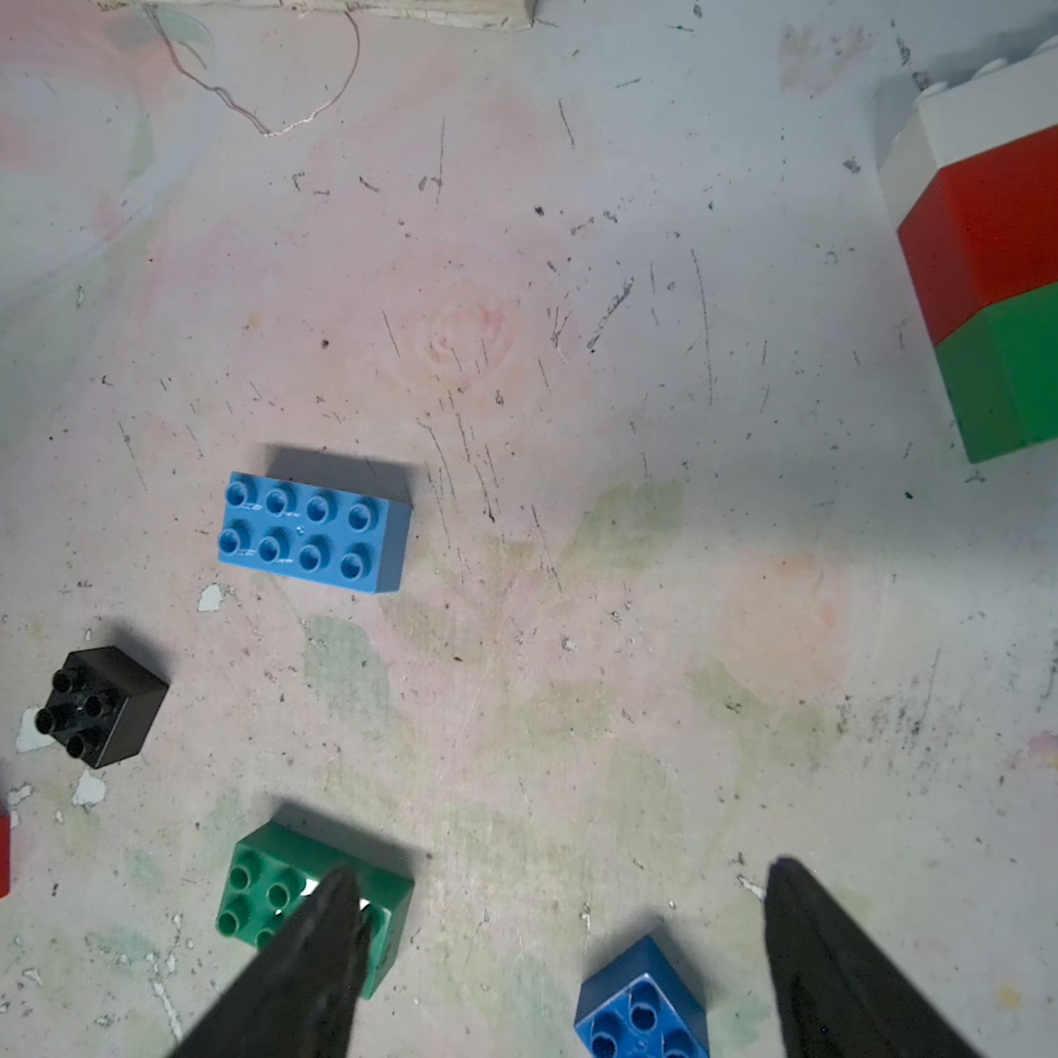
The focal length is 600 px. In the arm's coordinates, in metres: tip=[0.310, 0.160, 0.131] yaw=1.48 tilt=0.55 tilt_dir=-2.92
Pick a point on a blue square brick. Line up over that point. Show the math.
Blue square brick: at (639, 1003)
Where the gripper would land: (616, 719)
Error right in the image ≈ 0.008 m
Error up in the image ≈ -0.080 m
Image right, in the arm's axes = (cos(yaw), sin(yaw)) = (cos(1.48), sin(1.48)) = (0.091, 0.996)
Image up, in the arm's axes = (-sin(yaw), cos(yaw)) = (-0.996, 0.091)
Move = error right · image right + error up · image up = 0.008 · (0.091, 0.996) + (-0.080) · (-0.996, 0.091) = (0.080, 0.001) m
Goal = tip + move = (0.310, 0.160) + (0.080, 0.001) = (0.390, 0.161) m
Distance to move = √(0.080² + 0.001²) = 0.080 m
Lined up to begin with (within 0.02 m)? 0.080 ≥ 0.02, so no
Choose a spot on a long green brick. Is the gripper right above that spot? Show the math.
Long green brick: at (266, 884)
Where the gripper would land: (616, 719)
Error right in the image ≈ -0.124 m
Error up in the image ≈ -0.056 m
Image right, in the arm's axes = (cos(yaw), sin(yaw)) = (cos(1.48), sin(1.48)) = (0.091, 0.996)
Image up, in the arm's axes = (-sin(yaw), cos(yaw)) = (-0.996, 0.091)
Move = error right · image right + error up · image up = -0.124 · (0.091, 0.996) + (-0.056) · (-0.996, 0.091) = (0.044, -0.129) m
Goal = tip + move = (0.310, 0.160) + (0.044, -0.129) = (0.354, 0.031) m
Distance to move = √(0.044² + (-0.129)²) = 0.136 m
Lined up (within 0.02 m)? 0.136 ≥ 0.02, so no
